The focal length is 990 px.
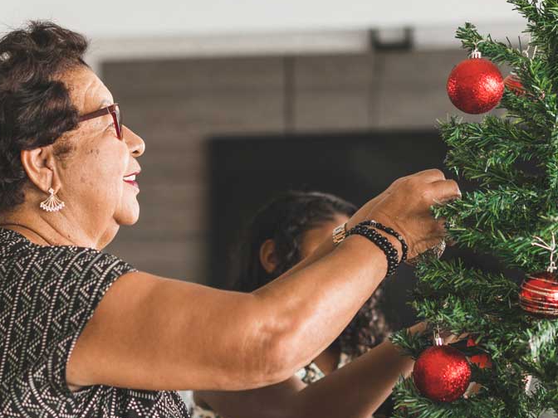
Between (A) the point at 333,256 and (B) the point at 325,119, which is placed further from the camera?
(B) the point at 325,119

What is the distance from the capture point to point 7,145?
1184 mm

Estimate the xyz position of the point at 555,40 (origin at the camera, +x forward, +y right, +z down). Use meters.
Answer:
(1.12, 0.31, -0.19)

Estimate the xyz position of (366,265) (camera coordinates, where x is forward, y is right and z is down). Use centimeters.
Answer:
(107, 10, 6)

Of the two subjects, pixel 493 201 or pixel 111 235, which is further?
pixel 111 235

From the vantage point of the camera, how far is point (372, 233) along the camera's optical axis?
3.62 feet

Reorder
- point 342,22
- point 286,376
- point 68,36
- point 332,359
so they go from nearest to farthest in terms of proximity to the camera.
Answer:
1. point 286,376
2. point 68,36
3. point 332,359
4. point 342,22

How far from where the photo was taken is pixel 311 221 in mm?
1846

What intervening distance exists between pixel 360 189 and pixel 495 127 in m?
3.96

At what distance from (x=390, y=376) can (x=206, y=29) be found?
3.85 metres

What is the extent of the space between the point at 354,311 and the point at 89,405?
31 cm

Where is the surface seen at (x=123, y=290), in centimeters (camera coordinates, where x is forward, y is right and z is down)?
(105, -16, 9)

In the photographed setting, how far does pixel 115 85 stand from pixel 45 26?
418 cm

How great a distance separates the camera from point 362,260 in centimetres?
107

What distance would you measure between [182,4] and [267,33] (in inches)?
18.6

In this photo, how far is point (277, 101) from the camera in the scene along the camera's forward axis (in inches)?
205

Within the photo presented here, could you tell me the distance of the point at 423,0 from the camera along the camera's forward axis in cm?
475

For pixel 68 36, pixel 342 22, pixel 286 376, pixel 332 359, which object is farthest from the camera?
pixel 342 22

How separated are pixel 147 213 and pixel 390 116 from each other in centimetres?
139

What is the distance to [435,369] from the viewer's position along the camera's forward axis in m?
1.11

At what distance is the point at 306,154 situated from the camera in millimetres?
5155

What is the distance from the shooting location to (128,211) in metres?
1.28

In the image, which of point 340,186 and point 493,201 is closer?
point 493,201
